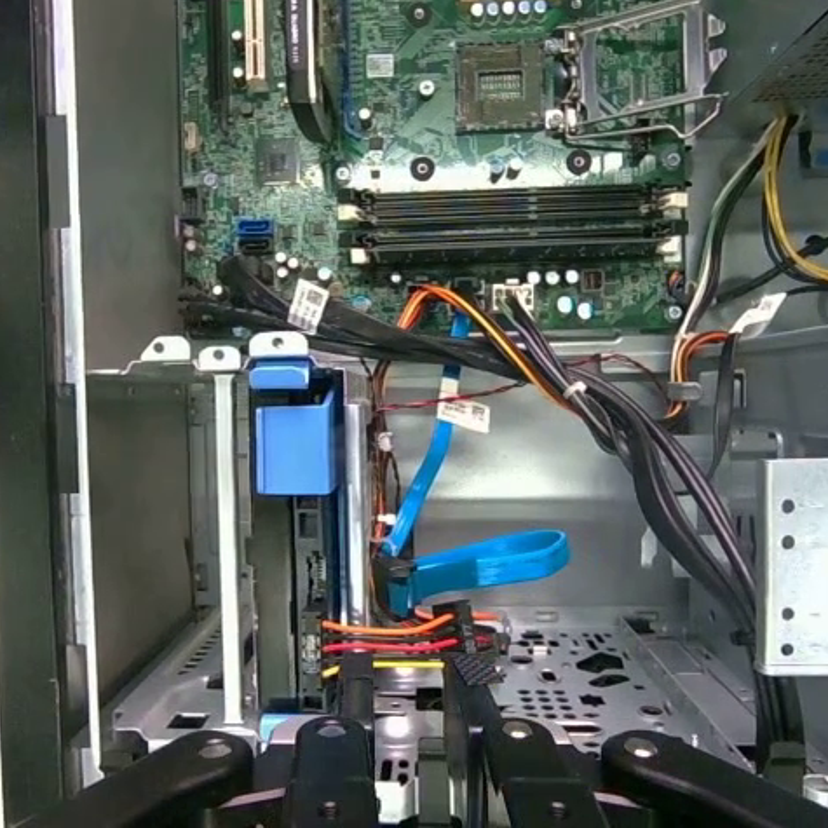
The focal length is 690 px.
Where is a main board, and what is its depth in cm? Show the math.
Pixel: (373, 149)
Opposite edges: (182, 161), (687, 161)
Size in the image = 687 - 182 = 505 px
Physical size ≈ 24.7 cm
Distance from the camera = focal length * physical size / size in the image = 690 * 24.7 / 505 = 33.7 cm
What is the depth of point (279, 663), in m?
0.213
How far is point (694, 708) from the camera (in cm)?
24.5
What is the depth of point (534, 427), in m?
0.357
